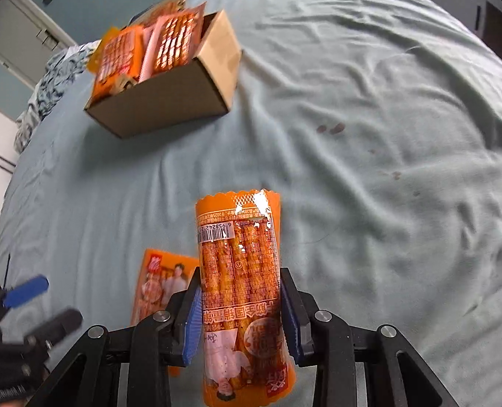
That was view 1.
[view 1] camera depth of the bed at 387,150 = 15.8 cm
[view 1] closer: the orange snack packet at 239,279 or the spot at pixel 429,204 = The orange snack packet at 239,279
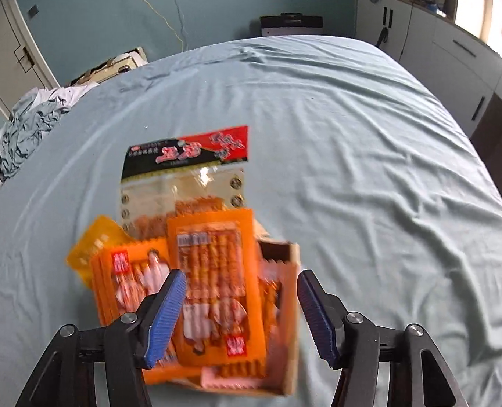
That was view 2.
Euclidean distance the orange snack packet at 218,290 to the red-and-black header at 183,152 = 12.2 cm
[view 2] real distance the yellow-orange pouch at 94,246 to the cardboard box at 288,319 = 16.5 cm
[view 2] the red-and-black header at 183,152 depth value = 19.4 cm
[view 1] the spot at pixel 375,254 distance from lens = 13.8 cm
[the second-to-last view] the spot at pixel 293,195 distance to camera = 17.2 cm
